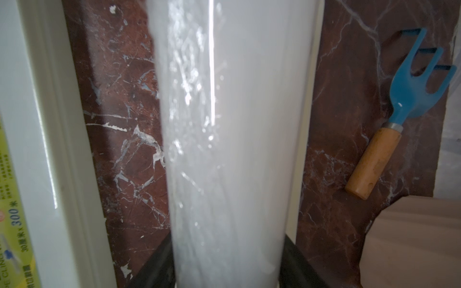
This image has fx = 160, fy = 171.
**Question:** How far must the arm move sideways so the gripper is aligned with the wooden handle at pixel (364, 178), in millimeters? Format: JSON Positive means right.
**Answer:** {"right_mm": 153}

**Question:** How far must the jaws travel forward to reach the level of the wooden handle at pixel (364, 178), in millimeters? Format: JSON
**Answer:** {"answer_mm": 84}

